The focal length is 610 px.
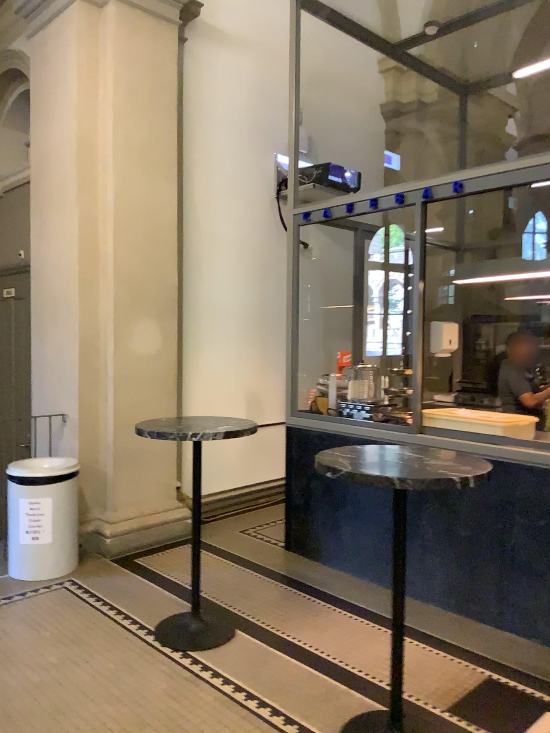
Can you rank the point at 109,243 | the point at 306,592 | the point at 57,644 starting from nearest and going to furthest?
the point at 57,644 < the point at 306,592 < the point at 109,243

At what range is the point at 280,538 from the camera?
4.68 meters

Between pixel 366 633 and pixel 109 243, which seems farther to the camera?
pixel 109 243

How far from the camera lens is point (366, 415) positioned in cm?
420

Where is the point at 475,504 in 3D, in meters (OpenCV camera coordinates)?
(1.13, 0.81, 3.40)

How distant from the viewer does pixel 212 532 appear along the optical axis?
15.7 feet

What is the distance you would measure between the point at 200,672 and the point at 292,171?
3272 mm

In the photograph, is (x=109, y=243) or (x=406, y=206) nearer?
(x=406, y=206)

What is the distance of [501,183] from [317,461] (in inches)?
78.1

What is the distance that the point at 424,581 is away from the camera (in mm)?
3633

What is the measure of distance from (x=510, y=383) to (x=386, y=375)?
93 cm

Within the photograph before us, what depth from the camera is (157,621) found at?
10.9ft

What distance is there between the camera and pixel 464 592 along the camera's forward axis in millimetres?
3469

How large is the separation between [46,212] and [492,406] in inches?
142

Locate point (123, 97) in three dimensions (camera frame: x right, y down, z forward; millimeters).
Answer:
(-1104, -1914, 4461)

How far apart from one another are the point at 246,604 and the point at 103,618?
2.65 ft

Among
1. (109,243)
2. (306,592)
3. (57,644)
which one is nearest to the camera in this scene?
(57,644)

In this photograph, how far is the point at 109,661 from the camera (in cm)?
293

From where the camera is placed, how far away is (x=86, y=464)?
447cm

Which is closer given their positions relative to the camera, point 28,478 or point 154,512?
point 28,478

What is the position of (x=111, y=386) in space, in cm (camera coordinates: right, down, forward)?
(-117, 20, 441)

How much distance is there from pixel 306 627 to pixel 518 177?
266 cm

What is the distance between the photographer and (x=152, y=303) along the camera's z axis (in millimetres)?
4641
